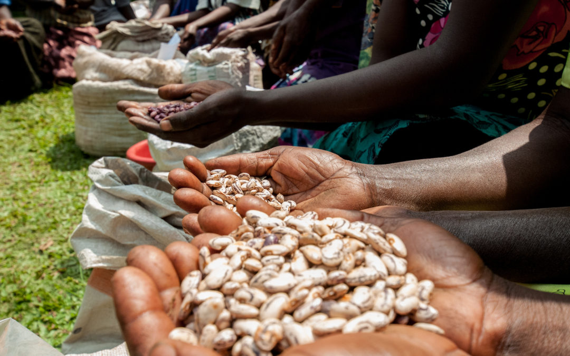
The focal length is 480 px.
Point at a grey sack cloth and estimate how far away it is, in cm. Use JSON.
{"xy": [125, 214], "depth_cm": 78.2}
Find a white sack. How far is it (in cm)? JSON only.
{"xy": [214, 150], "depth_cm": 108.7}
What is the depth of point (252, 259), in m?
0.512
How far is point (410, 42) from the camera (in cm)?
88.3
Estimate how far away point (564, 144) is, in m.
0.678
